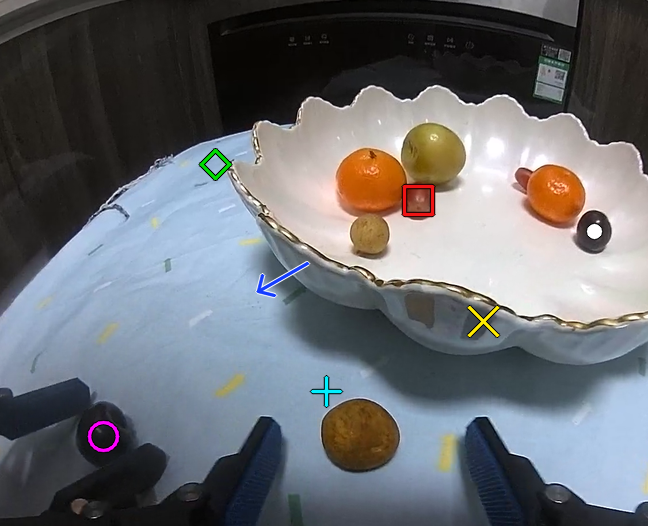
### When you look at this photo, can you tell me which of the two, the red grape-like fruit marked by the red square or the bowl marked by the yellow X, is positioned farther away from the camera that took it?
Depth comparison of the red grape-like fruit marked by the red square and the bowl marked by the yellow X: the farther is the red grape-like fruit.

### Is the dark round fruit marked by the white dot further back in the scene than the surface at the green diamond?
No.

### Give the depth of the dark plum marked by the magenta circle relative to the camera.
From the viewpoint of this photo, the dark plum marked by the magenta circle is 11.4 cm away.

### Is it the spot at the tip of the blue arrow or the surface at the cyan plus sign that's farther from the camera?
Of the spot at the tip of the blue arrow and the surface at the cyan plus sign, the one with the larger depth is the spot at the tip of the blue arrow.

